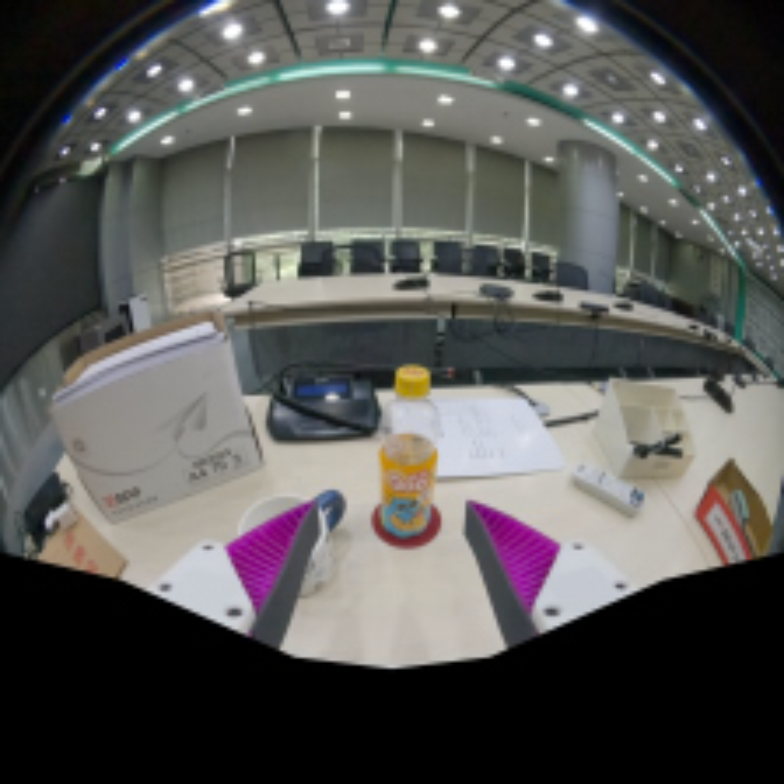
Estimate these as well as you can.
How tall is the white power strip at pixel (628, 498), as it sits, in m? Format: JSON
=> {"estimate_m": 0.026}
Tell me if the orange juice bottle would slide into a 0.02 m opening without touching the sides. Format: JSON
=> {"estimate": false}
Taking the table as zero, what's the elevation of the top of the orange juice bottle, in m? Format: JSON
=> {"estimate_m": 0.215}
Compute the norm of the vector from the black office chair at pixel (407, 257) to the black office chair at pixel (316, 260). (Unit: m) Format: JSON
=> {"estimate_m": 1.464}
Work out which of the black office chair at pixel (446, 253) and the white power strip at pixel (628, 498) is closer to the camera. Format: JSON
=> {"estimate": "white power strip"}
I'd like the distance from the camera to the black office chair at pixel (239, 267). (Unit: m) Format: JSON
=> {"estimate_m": 4.024}
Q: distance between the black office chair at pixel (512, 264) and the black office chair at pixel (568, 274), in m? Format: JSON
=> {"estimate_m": 2.564}
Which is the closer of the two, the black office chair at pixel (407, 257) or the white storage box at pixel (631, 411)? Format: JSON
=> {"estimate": "white storage box"}
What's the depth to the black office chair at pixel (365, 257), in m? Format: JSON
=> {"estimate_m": 4.141}
